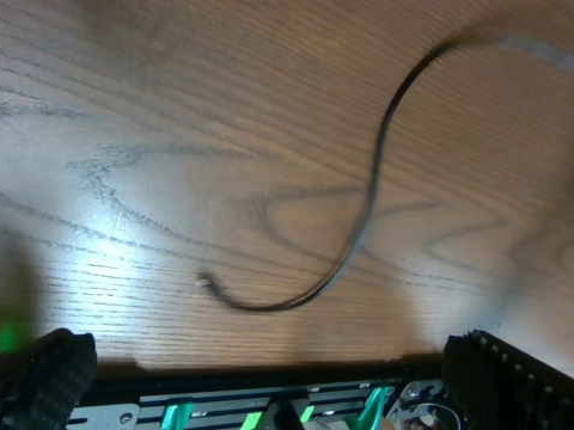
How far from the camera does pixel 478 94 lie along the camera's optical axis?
1.047 feet

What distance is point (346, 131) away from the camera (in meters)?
0.283

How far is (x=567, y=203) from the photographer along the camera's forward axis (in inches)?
17.92

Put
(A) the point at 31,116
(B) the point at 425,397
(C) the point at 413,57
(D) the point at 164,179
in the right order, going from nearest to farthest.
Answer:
(A) the point at 31,116 → (D) the point at 164,179 → (C) the point at 413,57 → (B) the point at 425,397

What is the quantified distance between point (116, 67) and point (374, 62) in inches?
6.49

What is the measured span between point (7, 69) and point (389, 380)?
446mm

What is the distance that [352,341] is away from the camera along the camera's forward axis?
412 millimetres

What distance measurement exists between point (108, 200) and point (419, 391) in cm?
42.0

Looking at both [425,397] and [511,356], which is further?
[425,397]

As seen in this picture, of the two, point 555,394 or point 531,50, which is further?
point 531,50

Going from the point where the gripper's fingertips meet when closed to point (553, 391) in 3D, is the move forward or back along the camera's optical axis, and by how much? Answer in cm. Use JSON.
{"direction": "back", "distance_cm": 2.9}

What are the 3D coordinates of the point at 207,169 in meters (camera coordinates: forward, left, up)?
(0.252, 0.052, 0.030)

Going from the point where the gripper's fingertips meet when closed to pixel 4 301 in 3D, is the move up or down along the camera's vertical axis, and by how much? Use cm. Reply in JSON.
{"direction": "down", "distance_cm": 2.1}

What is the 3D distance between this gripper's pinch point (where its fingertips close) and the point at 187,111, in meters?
0.173

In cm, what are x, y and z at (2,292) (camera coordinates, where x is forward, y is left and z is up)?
(23.4, 17.8, -4.8)

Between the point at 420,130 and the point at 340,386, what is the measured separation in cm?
27.1

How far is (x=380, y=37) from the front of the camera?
25.8cm

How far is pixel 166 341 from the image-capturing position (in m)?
0.308

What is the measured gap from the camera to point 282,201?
289mm

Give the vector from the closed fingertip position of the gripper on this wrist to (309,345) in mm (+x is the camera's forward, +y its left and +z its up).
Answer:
(292, -26, -96)

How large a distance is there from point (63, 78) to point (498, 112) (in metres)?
0.329

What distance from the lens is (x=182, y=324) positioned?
30.7 cm

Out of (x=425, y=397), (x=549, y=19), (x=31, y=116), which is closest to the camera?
(x=31, y=116)

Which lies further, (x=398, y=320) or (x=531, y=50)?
(x=398, y=320)

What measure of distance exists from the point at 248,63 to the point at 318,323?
248 millimetres

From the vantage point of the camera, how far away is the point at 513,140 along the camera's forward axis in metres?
0.363

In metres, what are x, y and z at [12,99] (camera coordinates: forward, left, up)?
(0.190, 0.139, 0.059)
